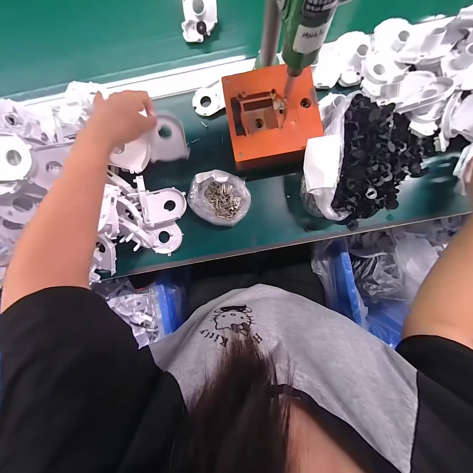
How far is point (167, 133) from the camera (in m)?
0.363
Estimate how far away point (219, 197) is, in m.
0.372
